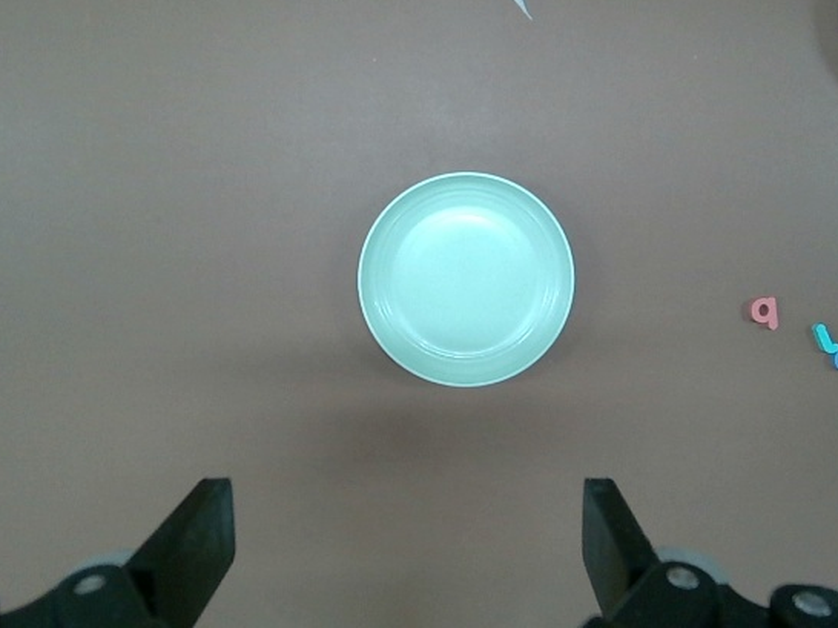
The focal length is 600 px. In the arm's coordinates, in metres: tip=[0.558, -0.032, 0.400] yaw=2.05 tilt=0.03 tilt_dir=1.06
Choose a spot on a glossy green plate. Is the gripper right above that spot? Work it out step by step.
Glossy green plate: pixel (467, 271)
Going straight down, the gripper lands at: (429, 285)
Gap right in the image: about 0.035 m
Gap up in the image: about 0.013 m
Image right, in the arm's axes = (cos(yaw), sin(yaw)) = (cos(2.05), sin(2.05)) = (-0.461, 0.887)
Image up, in the arm's axes = (-sin(yaw), cos(yaw)) = (-0.887, -0.461)
Move = gap right * image right + gap up * image up = 0.035 * (-0.461, 0.887) + 0.013 * (-0.887, -0.461) = (-0.028, 0.025) m
Goal = tip + move = (0.558, -0.032) + (-0.028, 0.025) = (0.530, -0.007) m
Distance to move = sqrt((-0.028)^2 + 0.025^2) = 0.038 m
Lined up (within 0.02 m)? 0.038 >= 0.02, so no
